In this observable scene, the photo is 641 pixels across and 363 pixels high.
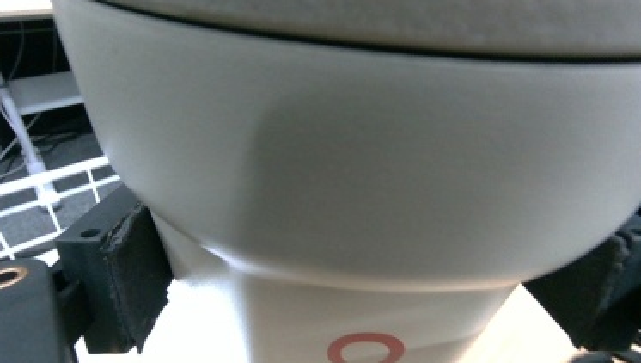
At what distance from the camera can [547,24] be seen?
38 millimetres

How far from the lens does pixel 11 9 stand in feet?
3.602

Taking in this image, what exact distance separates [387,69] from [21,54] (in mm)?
2071

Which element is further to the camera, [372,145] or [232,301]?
[232,301]

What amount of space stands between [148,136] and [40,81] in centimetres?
190.5

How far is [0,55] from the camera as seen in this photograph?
148.0cm

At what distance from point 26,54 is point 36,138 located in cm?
41.7

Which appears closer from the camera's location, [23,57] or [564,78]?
[564,78]

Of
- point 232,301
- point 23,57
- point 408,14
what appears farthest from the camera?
point 23,57

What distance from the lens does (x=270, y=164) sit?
4.7cm

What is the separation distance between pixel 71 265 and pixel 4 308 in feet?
0.042

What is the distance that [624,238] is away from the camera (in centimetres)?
7.2

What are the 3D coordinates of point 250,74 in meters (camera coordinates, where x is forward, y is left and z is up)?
(0.041, 0.008, 0.012)

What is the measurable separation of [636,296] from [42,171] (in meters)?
2.042

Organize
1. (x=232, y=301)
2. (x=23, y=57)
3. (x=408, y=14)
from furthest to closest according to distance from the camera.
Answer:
1. (x=23, y=57)
2. (x=232, y=301)
3. (x=408, y=14)

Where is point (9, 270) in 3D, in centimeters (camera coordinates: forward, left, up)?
(6.9, 5.9, -1.7)

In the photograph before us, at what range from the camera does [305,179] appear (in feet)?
0.155

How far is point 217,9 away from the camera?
1.53 inches

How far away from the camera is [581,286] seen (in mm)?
80

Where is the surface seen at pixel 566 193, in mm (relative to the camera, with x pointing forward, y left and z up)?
(48, -32, -2)

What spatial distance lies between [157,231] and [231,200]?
43 millimetres

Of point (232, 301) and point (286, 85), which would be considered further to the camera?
point (232, 301)

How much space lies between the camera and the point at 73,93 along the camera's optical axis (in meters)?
1.596
